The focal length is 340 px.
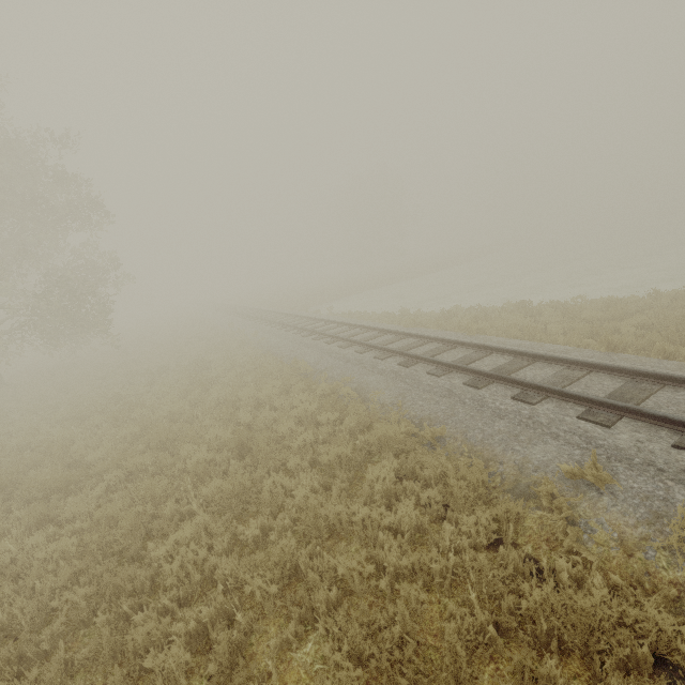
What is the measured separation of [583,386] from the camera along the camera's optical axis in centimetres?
677

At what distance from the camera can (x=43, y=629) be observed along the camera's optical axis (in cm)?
462

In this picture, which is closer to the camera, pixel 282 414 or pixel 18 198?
pixel 282 414

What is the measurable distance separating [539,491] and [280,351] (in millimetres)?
11897

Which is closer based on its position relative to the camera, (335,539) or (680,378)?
(335,539)

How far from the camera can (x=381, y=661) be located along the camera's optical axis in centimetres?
317

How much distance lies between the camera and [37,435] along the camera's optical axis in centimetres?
1084

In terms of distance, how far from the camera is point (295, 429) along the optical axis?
803 cm

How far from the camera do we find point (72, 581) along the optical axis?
4.97 meters

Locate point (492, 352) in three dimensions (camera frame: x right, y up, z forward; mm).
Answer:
(4092, -277, 9320)

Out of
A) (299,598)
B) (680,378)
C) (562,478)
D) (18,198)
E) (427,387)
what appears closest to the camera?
(299,598)

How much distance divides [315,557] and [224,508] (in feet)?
6.52

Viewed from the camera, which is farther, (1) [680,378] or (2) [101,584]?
(1) [680,378]

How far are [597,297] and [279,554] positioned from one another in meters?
18.9

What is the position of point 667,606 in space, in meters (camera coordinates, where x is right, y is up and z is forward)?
(3.19, -2.59, 3.37)

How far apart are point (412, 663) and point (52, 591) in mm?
5192

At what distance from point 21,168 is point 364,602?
2456cm

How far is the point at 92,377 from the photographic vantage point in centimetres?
1816

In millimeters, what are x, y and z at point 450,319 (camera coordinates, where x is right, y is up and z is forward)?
(4895, 1047, 15586)

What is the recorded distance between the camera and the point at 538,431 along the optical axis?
5871mm

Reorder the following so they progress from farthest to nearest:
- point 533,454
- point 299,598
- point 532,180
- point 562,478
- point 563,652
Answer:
point 532,180 → point 533,454 → point 562,478 → point 299,598 → point 563,652
